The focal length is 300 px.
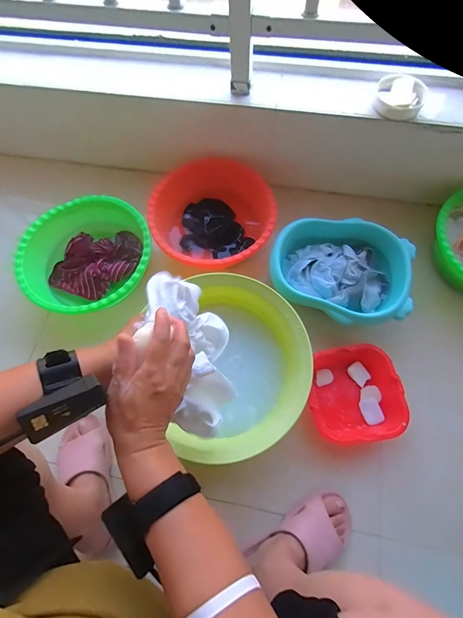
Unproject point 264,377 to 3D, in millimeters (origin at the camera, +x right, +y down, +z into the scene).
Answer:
(69, 142, 622)

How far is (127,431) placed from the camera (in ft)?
0.960

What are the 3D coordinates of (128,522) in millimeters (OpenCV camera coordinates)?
(-104, 214, 302)

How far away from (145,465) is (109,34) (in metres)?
0.960

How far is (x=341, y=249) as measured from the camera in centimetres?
72.9

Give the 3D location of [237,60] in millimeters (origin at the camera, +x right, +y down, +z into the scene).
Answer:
(13, -512, 620)

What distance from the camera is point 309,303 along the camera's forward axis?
66.5 centimetres

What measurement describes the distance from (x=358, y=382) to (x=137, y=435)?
1.705ft

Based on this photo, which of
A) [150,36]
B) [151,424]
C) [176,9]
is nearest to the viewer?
[151,424]

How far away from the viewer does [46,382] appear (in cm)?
29.2

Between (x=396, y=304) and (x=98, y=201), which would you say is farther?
(x=98, y=201)

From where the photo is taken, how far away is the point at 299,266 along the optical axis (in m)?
0.719

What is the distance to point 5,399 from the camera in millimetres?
279

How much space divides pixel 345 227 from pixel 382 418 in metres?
0.423

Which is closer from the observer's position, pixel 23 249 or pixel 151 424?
pixel 151 424

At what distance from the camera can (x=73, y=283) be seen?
741mm

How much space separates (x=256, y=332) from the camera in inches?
25.61

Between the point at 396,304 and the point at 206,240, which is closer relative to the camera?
the point at 396,304

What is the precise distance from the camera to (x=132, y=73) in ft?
2.765

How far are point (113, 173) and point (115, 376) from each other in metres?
0.906

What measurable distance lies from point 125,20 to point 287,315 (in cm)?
67.9

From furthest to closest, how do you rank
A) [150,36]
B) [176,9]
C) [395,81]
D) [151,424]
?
[150,36] → [395,81] → [176,9] → [151,424]

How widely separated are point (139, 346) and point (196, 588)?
8.19 inches
